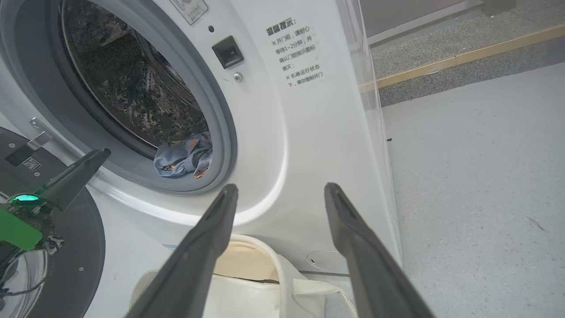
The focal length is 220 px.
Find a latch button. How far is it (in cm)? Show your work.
Position in the image: (227, 52)
Edge pixels: (217, 58), (238, 47)
Span in the image = sqrt((238 - 217)^2 + (58 - 47)^2) = 24 px
True span: about 2.2 cm
Distance = focal length * true span / span in the image = 220 * 2.2 / 24 = 20.2 cm
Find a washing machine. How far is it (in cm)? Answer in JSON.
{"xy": [287, 133], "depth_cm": 21.9}
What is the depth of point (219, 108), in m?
0.238
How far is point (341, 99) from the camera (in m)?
0.181
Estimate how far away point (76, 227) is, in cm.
38.8
